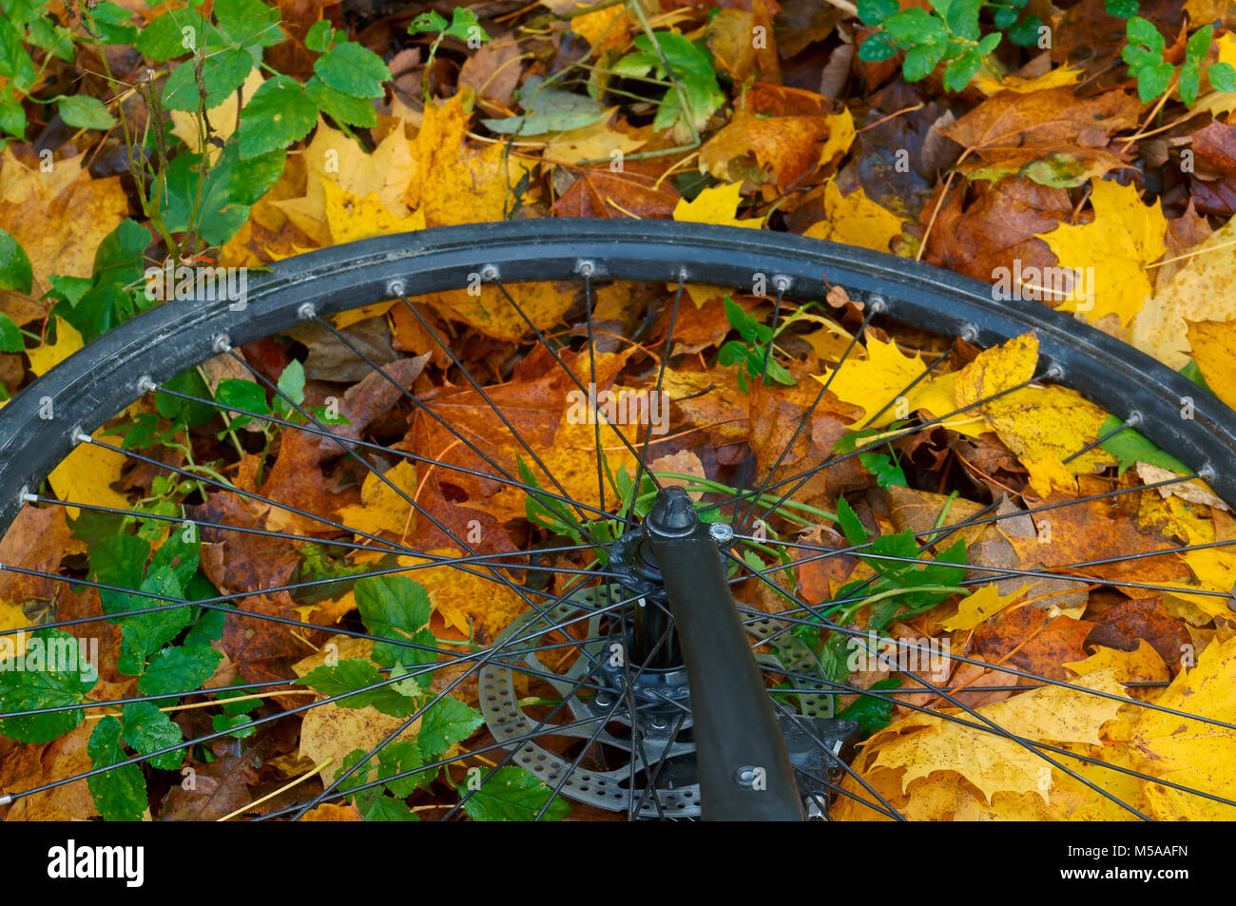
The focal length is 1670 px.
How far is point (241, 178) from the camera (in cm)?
98.5
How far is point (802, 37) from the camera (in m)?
1.132
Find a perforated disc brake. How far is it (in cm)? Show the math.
Pixel: (604, 709)
Edges: (482, 703), (831, 715)
Apparent size = √((831 - 482)² + (715 - 703)²) = 349 px
True size ≈ 16.5 cm
Depth = focal length × true size / apparent size = 1670 × 16.5 / 349 = 79.0 cm
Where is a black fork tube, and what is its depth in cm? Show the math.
Pixel: (724, 688)
Edges: (681, 535), (761, 819)
Apparent size = √((761 - 681)² + (819 - 535)²) = 295 px
True size ≈ 11.3 cm
Depth = focal length × true size / apparent size = 1670 × 11.3 / 295 = 64.0 cm
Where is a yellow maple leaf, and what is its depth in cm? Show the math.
Pixel: (999, 749)
Edges: (876, 766), (1120, 707)
Apparent size = √((1120 - 876)² + (766 - 707)²) = 251 px
True size ≈ 11.7 cm
Depth = focal length × true size / apparent size = 1670 × 11.7 / 251 = 77.8 cm
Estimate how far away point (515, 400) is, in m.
0.943
